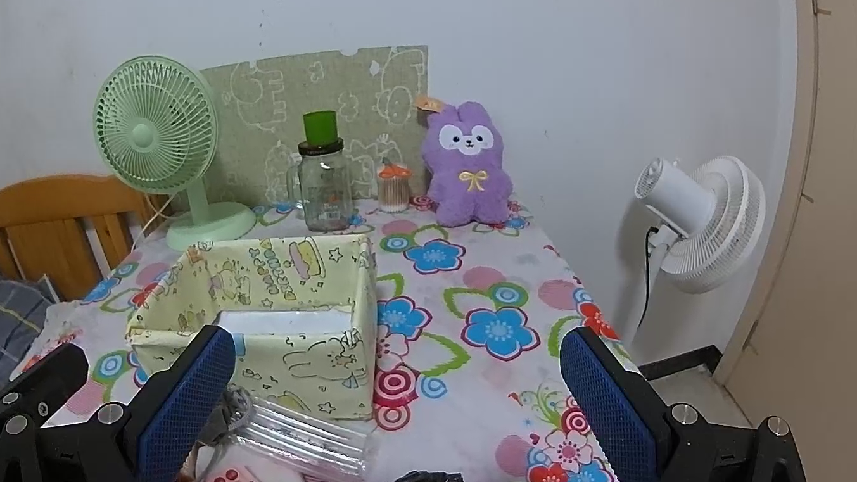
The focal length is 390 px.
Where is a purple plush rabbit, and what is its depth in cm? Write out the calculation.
Pixel: (462, 148)
Opposite edges: (430, 170), (501, 160)
Size in pixels = sqrt((501 - 430)**2 + (170 - 160)**2) = 72 px
True size ~ 11.9 cm
Distance from the camera = focal length * true size / size in pixels = 390 * 11.9 / 72 = 64.5 cm
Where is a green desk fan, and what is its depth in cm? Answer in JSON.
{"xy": [156, 120], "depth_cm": 45.4}
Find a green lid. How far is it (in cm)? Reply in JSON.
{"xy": [322, 122], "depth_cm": 56.8}
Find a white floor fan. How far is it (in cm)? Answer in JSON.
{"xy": [712, 211], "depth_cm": 55.8}
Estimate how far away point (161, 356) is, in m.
0.251
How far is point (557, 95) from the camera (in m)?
0.681
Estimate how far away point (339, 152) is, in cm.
59.3
